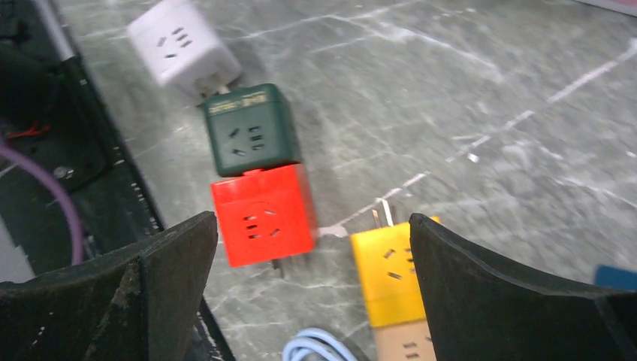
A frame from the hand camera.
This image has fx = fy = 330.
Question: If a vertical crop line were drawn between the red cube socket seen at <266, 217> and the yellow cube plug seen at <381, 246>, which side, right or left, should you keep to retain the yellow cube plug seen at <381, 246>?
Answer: right

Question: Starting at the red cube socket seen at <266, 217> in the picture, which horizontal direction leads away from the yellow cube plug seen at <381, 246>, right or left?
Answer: left

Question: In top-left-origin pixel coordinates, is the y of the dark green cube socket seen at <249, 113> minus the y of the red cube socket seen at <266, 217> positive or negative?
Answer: negative

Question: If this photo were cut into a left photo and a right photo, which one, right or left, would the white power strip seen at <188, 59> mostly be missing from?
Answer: right

